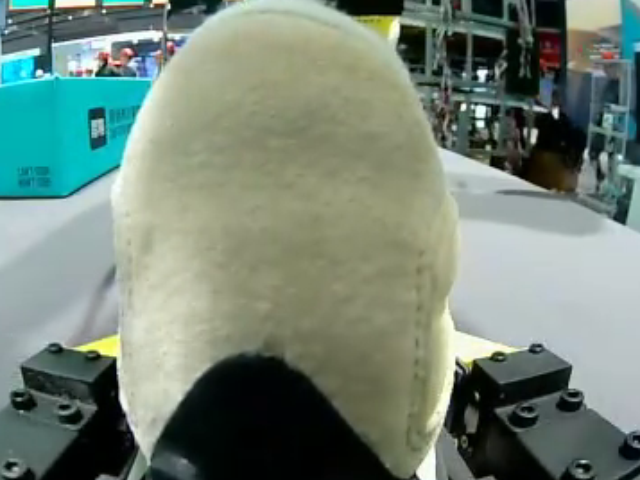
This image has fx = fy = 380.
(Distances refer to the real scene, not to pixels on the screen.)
d(the spot at pixel (603, 102), the spot at pixel (461, 167)): 201.5 cm
camera depth of the spot at pixel (90, 153): 41.9 cm
the spot at pixel (54, 308) distance from viewpoint: 17.5 cm
the spot at pixel (461, 167) z distance from camera: 58.2 cm
d(the spot at pixel (83, 40), the spot at pixel (90, 153)): 478.4 cm
